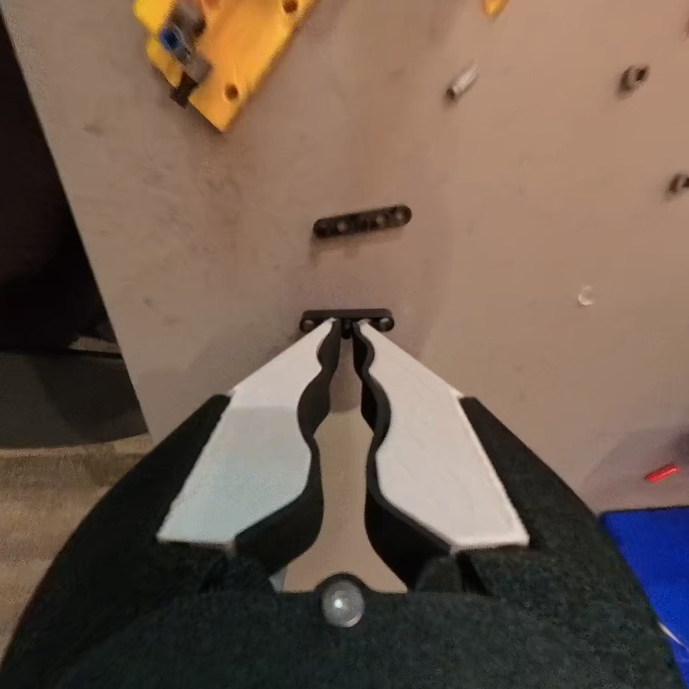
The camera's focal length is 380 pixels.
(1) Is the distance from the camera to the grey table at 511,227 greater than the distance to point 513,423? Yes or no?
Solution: No
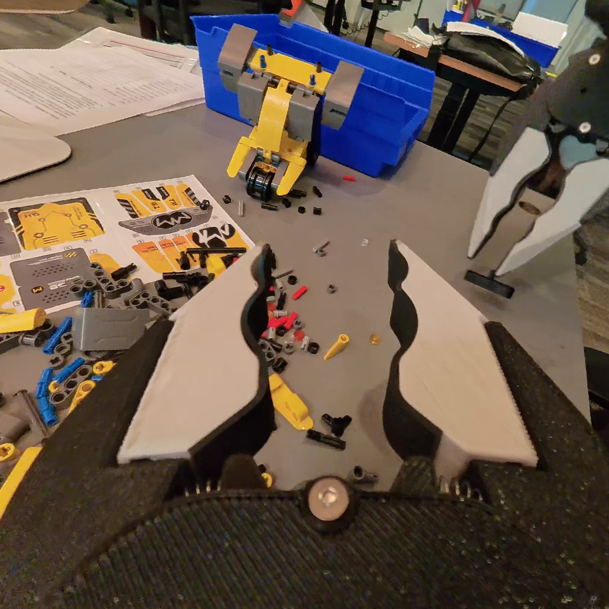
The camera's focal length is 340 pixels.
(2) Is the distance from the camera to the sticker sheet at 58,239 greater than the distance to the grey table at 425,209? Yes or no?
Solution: No
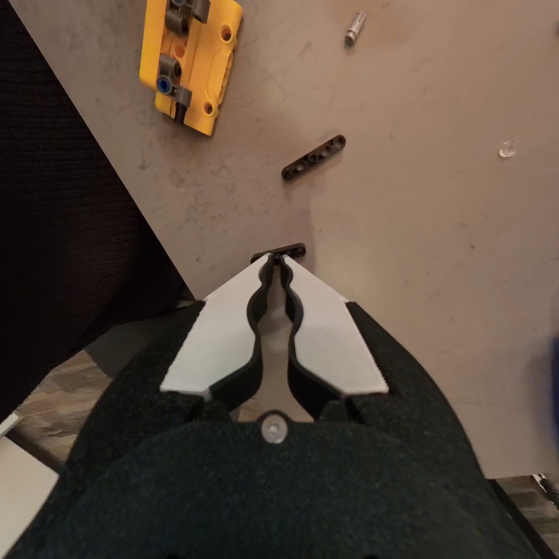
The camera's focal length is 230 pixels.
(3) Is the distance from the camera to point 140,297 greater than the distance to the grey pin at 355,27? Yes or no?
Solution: Yes
